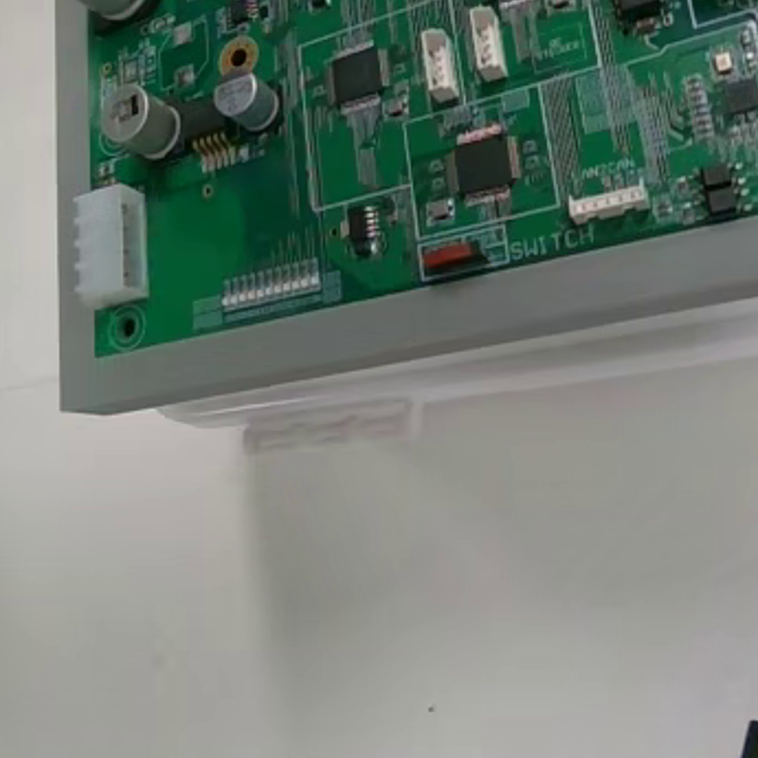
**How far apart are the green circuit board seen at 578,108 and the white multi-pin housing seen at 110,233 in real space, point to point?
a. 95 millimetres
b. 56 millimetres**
a

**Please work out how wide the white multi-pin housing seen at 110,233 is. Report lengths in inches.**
0.5 inches

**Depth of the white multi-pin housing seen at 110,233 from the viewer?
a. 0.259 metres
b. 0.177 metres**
b

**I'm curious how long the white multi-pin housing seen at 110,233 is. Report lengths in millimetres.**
24 millimetres

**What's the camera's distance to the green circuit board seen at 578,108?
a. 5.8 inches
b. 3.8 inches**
a

